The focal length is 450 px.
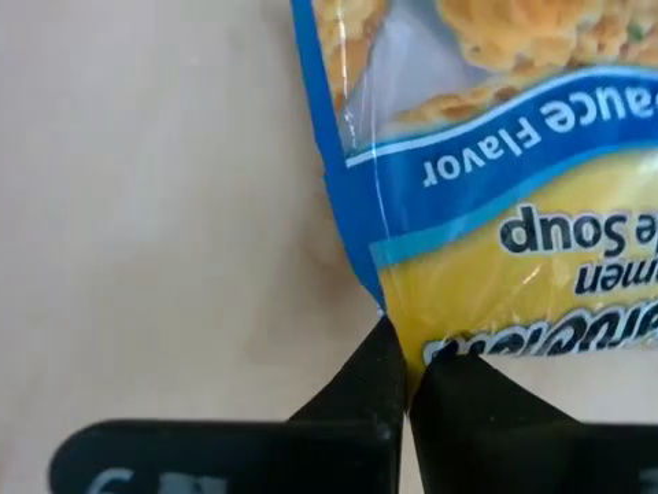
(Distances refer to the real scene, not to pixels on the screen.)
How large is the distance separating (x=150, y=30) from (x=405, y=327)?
10.4 cm

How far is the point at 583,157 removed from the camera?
3.61 inches

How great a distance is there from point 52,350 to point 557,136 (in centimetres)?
13.7

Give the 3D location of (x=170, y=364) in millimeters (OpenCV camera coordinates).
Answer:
(-45, 33, 129)

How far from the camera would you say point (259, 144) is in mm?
130

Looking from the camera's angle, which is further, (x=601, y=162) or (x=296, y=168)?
(x=296, y=168)

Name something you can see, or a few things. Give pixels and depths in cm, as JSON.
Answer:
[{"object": "blue-and-yellow Soy Sauce Flavor packet", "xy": [561, 206], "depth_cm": 9.0}]

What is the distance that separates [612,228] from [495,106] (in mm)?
36

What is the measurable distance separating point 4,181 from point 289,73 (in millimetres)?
80

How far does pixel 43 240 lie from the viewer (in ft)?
0.398

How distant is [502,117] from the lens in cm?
9.3

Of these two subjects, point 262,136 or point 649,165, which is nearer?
point 649,165

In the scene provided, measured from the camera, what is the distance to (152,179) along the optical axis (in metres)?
0.125

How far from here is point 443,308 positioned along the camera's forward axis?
88 mm

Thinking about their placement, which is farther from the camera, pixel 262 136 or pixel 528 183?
pixel 262 136

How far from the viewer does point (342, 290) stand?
137 mm

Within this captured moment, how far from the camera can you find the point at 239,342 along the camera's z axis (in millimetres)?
132

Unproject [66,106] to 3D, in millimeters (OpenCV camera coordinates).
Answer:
(-69, -37, 121)
